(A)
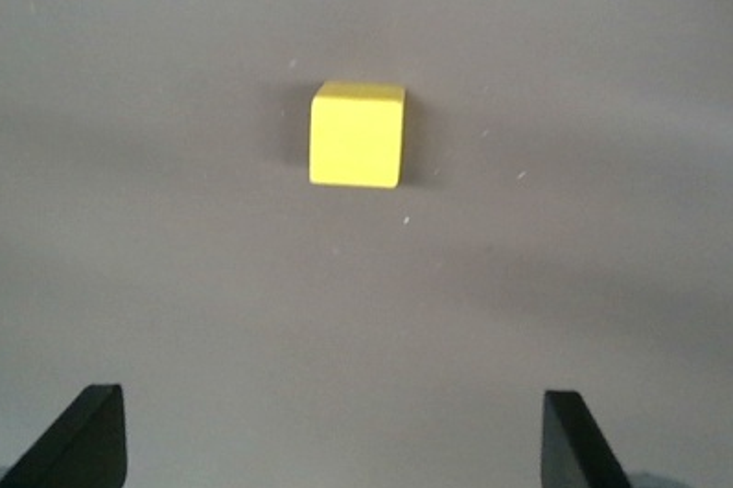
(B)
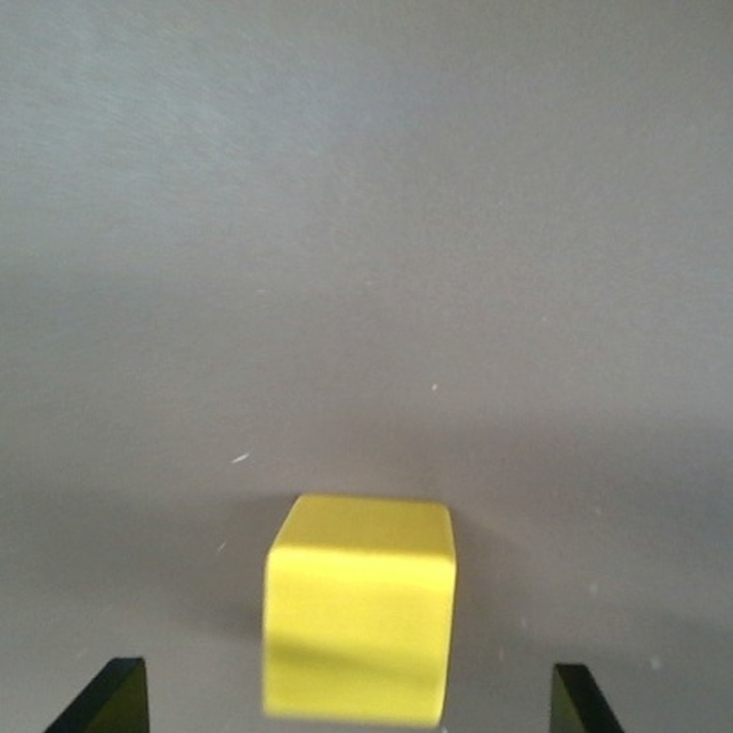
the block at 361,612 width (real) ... 50 mm
